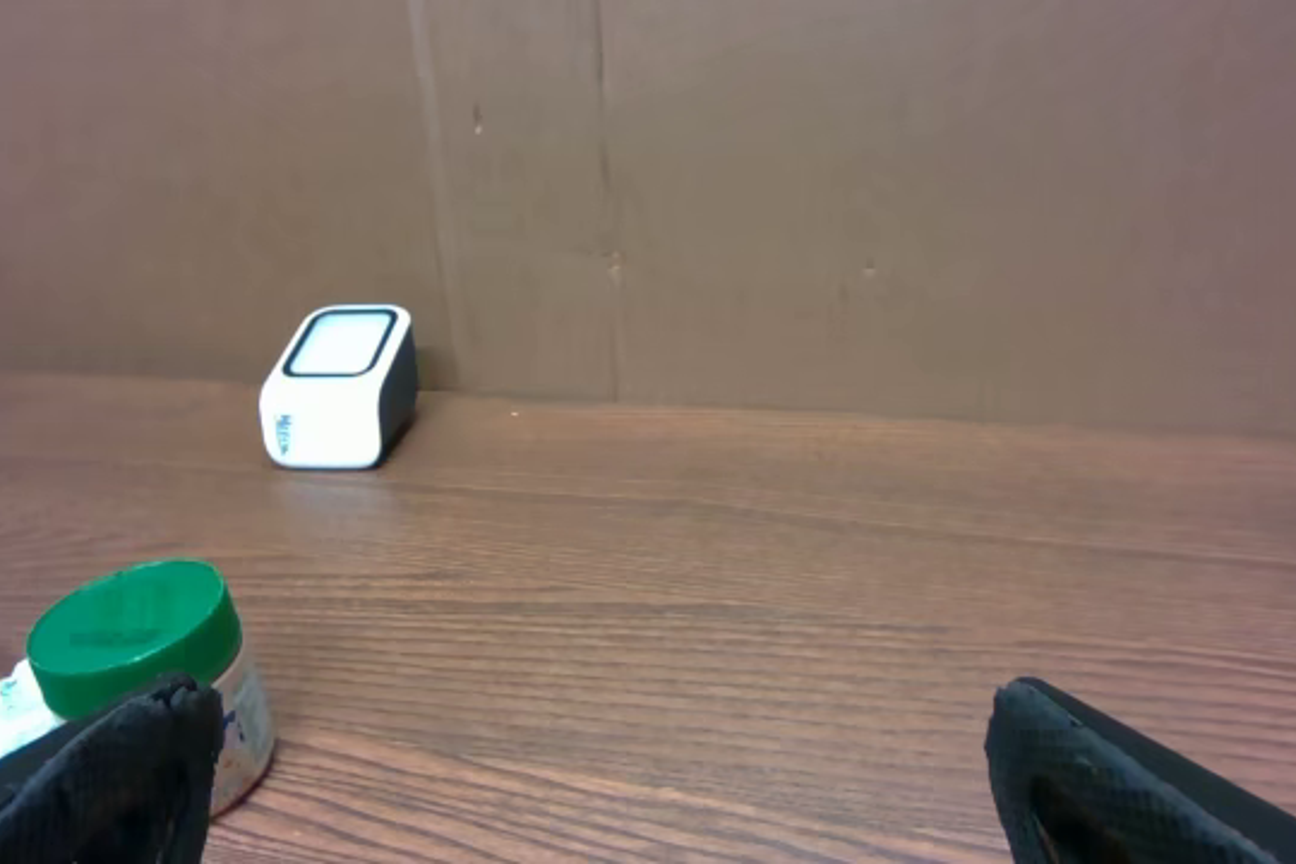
<question>Which is nearer to the camera, would you say: the white barcode scanner at column 342, row 387 or the jar at column 142, row 625?</question>
<answer>The jar</answer>
<question>Judging by the image, how wide do you think the white barcode scanner at column 342, row 387 is?</question>
<answer>~109 millimeters</answer>
